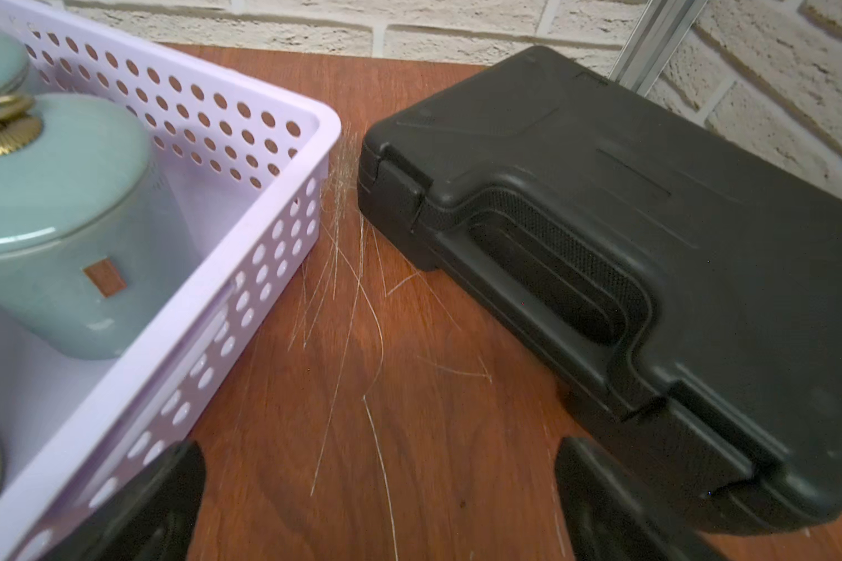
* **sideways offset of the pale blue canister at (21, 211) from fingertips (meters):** 0.118 left
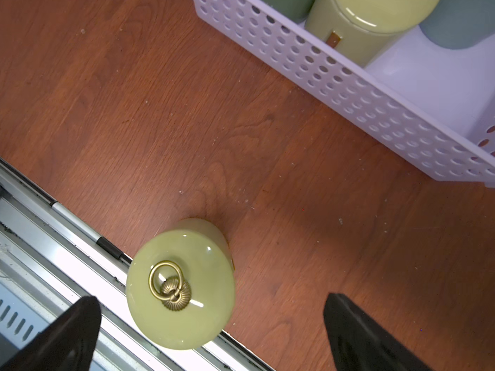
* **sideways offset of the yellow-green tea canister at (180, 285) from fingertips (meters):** 0.023 left
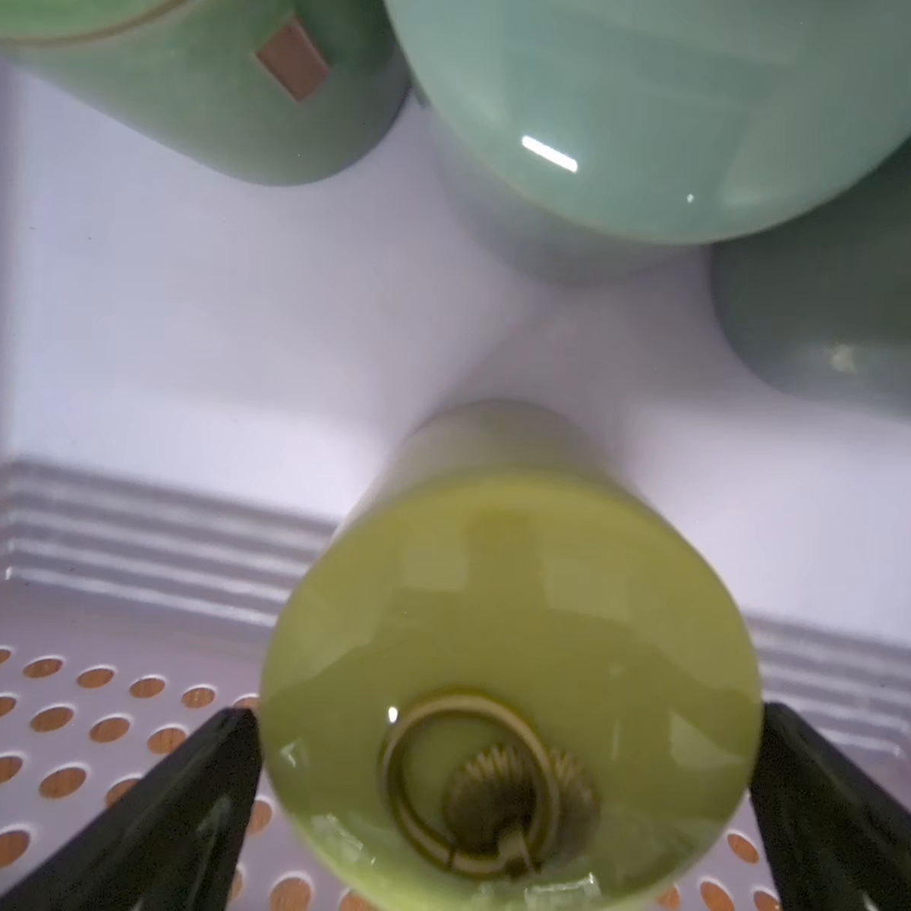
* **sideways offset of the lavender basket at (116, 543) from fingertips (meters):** 0.123 left
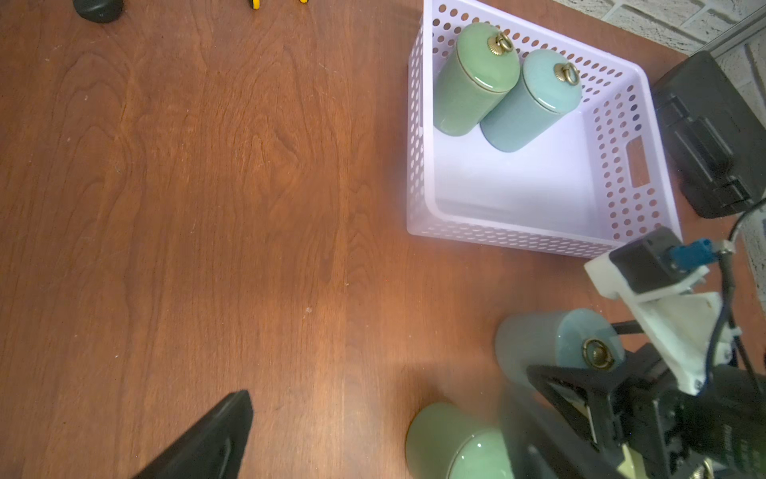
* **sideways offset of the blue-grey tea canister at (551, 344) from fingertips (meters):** 0.153 right
